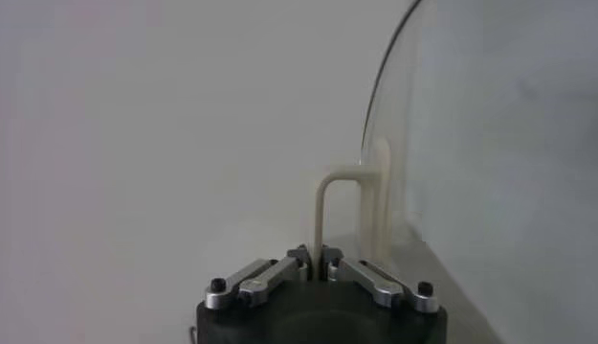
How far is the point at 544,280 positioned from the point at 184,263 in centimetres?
57.7

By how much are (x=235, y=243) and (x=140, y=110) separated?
0.29 m

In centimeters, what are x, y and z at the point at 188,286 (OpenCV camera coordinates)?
(-22.6, 23.4, 64.4)

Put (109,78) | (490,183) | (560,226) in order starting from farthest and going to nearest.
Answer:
1. (109,78)
2. (490,183)
3. (560,226)

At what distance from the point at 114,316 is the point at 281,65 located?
0.62 metres

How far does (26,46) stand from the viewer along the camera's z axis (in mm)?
482

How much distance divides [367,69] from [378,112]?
0.243 feet

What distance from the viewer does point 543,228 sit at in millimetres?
262

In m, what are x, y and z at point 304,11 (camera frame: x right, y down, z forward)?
(0.009, -0.248, 0.485)

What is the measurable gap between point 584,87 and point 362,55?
0.33 meters

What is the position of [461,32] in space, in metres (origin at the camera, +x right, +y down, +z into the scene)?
(0.199, -0.170, 0.380)

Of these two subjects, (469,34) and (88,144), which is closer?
(469,34)

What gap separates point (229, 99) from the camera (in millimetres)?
525

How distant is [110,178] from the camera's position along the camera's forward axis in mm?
562

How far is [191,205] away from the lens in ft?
1.92

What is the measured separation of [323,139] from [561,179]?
13.94 inches

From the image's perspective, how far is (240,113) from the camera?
53.3 centimetres

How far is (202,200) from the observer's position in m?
0.58

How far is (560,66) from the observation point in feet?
0.80

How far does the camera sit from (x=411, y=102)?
535 millimetres

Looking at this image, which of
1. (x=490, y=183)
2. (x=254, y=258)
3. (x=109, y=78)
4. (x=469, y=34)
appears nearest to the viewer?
(x=490, y=183)

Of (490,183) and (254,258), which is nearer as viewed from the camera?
(490,183)

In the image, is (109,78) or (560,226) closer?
(560,226)
